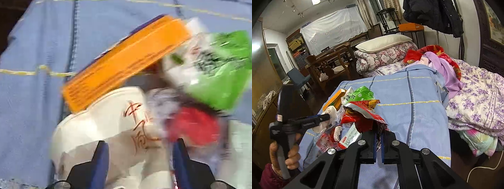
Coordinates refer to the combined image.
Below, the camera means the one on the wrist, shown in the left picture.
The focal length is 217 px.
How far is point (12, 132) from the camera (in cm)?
17.8
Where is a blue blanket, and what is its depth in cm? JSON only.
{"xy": [118, 16], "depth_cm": 29.1}
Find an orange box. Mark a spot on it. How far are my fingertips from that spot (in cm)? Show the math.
Where the fingertips would meet: at (141, 147), depth ≈ 13.1 cm
Orange box: at (128, 64), depth ≈ 15.4 cm
Ahead = object depth − fingertip depth = 15.4 − 13.1 = 2.3 cm
Right of the fingertips ≈ -1.0 cm
Down from the fingertips ≈ -5.4 cm
Total distance = √(ahead² + right² + down²) = √(2.3² + (-1.0)² + (-5.4)²) = 6.0 cm
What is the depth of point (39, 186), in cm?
15.4
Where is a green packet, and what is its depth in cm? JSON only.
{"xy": [216, 67], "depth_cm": 17.1}
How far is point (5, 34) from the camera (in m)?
0.96
